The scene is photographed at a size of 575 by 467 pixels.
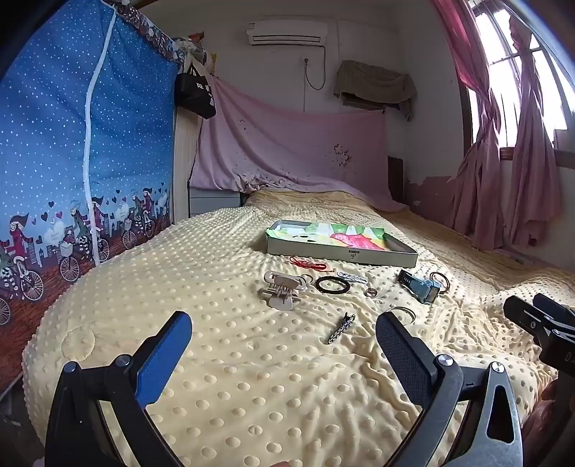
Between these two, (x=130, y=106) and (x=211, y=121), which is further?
(x=211, y=121)

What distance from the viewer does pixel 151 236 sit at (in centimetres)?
103.0

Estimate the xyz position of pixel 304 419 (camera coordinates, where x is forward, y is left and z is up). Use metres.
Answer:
(0.140, -0.017, -0.136)

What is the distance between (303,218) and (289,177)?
2.927 feet

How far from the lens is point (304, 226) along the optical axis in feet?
2.228

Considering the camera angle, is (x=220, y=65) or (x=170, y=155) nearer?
(x=170, y=155)

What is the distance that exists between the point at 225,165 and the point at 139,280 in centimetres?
148.1

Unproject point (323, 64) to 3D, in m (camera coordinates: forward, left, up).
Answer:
(1.582, -0.395, 1.844)

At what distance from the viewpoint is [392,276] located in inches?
15.49

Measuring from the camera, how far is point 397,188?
1862mm

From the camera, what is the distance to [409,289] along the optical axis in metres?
0.336

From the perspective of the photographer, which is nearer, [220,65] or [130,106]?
[130,106]

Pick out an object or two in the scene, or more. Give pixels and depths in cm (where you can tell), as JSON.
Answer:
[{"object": "shallow box", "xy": [341, 252], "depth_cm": 44.2}, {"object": "red cord", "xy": [309, 265]}, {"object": "blue dotted fabric wardrobe", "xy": [82, 144]}, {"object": "black ring", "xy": [332, 285]}, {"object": "pink sheet", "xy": [287, 151], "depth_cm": 179.0}, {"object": "yellow dotted blanket", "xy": [222, 359], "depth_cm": 19.4}]

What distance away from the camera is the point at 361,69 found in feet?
4.829

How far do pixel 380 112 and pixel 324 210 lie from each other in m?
1.453

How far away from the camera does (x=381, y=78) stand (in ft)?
4.819

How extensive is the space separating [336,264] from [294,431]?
329mm

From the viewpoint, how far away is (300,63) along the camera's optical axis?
62.77 inches
